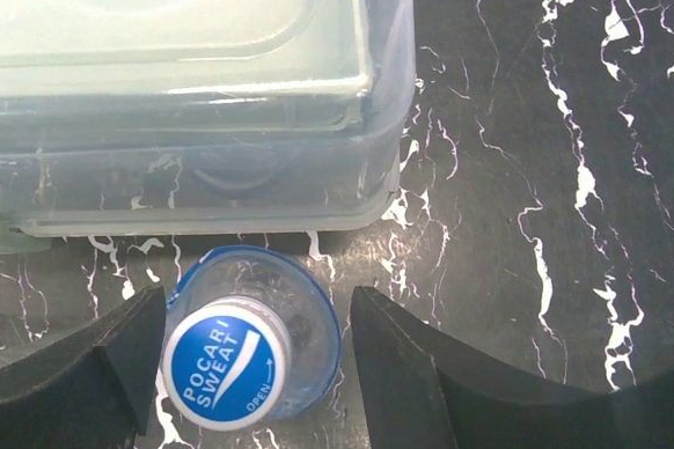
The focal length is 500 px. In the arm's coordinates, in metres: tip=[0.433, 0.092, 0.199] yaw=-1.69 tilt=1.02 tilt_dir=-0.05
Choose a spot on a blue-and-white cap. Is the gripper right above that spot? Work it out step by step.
Blue-and-white cap: at (227, 351)
Where the gripper would land: (257, 296)
Offset right in the picture ≈ -0.003 m
Offset up in the picture ≈ -0.014 m
Picture right, in the arm's axes = (cos(yaw), sin(yaw)) = (cos(-1.69), sin(-1.69)) = (-0.119, -0.993)
Picture up, in the arm's axes = (-sin(yaw), cos(yaw)) = (0.993, -0.119)
Move = offset right × picture right + offset up × picture up = -0.003 × (-0.119, -0.993) + (-0.014) × (0.993, -0.119) = (-0.014, 0.005) m
Goal = tip + move = (0.433, 0.092) + (-0.014, 0.005) = (0.419, 0.097) m
Distance to move = √((-0.014)² + 0.005²) = 0.015 m
Lined up (within 0.02 m)? 0.015 < 0.02, so yes
